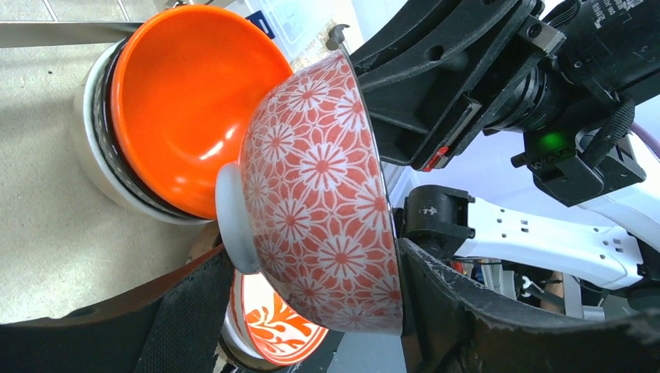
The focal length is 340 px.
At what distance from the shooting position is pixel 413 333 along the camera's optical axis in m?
0.120

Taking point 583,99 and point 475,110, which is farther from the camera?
point 583,99

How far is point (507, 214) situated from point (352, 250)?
368 millimetres

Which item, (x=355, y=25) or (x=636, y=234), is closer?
(x=636, y=234)

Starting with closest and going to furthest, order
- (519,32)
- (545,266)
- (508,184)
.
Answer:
(519,32) → (545,266) → (508,184)

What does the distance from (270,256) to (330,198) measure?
0.033m

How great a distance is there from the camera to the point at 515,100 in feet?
0.664

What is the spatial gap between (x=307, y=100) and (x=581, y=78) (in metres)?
0.190

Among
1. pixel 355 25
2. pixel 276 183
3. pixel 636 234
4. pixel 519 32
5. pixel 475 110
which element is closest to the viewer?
pixel 276 183

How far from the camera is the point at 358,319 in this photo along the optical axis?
4.36 inches

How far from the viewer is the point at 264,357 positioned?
0.207 metres

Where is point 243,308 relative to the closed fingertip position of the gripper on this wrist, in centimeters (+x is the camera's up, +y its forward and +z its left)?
(-4.5, 4.7, 4.6)

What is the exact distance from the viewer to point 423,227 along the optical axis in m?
0.388

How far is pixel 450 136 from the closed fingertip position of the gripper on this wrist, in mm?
99

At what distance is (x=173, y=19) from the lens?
0.160m

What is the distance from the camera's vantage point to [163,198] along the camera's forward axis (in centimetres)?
16.1

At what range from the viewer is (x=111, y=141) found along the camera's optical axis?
0.151 meters

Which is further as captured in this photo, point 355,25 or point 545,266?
point 355,25

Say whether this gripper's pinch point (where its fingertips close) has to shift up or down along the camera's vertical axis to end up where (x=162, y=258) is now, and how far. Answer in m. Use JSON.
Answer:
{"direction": "down", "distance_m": 0.025}

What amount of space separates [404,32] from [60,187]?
0.213 m

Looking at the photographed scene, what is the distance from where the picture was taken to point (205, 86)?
202mm

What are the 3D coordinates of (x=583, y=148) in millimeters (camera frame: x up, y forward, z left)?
(30, 239, -179)

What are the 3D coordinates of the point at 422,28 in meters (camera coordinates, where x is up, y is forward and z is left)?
(0.082, 0.168, -0.044)

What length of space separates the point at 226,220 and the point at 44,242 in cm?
14.3

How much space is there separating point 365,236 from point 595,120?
0.708 ft

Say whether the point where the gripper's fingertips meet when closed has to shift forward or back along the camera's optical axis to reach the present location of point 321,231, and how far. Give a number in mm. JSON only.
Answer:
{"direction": "back", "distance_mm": 51}

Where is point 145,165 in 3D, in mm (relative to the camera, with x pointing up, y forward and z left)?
(12, 163, 93)
